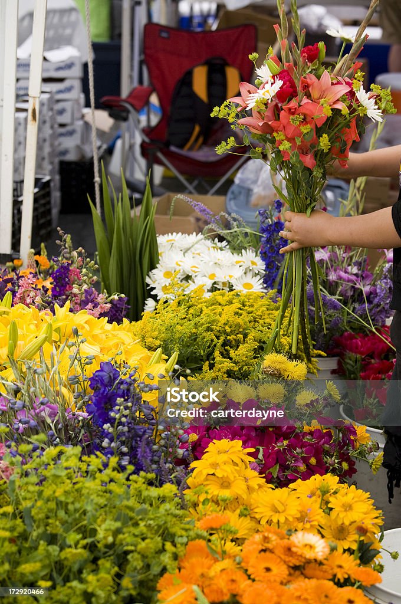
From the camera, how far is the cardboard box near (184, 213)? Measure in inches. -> 154.4 inches
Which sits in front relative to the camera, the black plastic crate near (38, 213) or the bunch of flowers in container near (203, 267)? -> the bunch of flowers in container
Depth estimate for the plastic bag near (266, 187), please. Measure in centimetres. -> 430.9 centimetres
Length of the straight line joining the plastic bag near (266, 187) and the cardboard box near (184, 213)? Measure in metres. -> 0.544 metres
